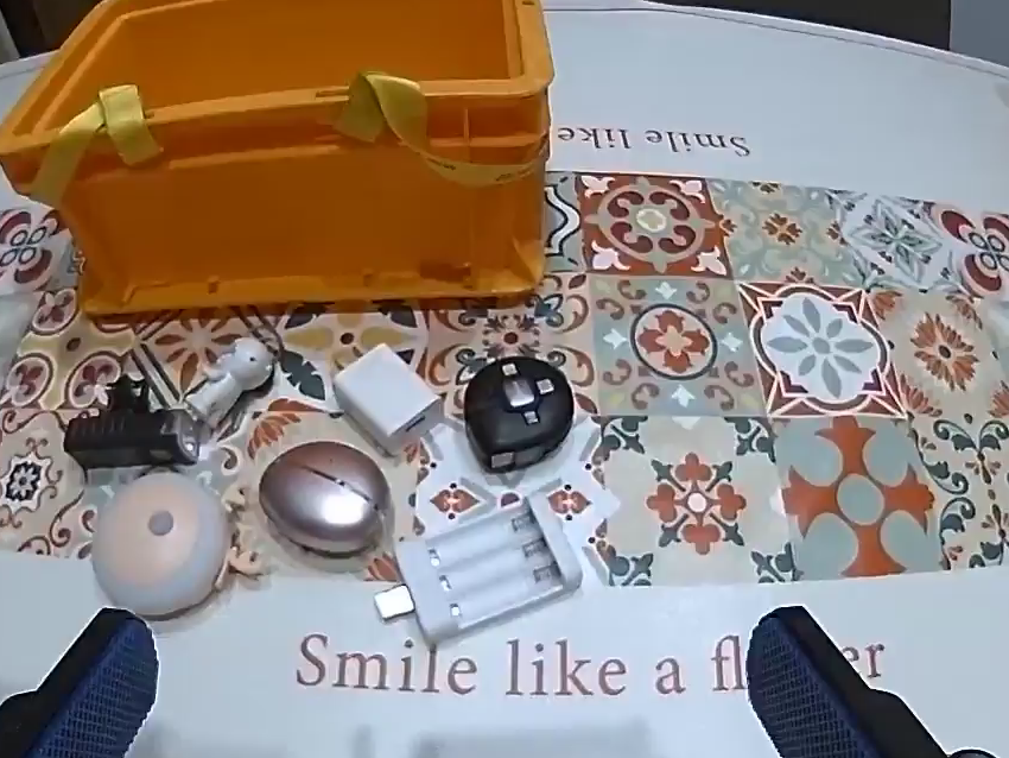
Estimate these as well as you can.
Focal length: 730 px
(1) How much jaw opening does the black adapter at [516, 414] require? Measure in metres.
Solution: approx. 0.054 m
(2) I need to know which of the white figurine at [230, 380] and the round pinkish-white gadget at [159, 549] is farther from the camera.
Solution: the white figurine
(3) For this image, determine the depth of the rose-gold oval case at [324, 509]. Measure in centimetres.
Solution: approx. 32.3 cm
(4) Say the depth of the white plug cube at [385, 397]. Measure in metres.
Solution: approx. 0.362 m
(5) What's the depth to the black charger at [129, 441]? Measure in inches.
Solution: approx. 13.8 in
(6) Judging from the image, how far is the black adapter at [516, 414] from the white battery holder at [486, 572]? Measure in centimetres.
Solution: approx. 7.6 cm
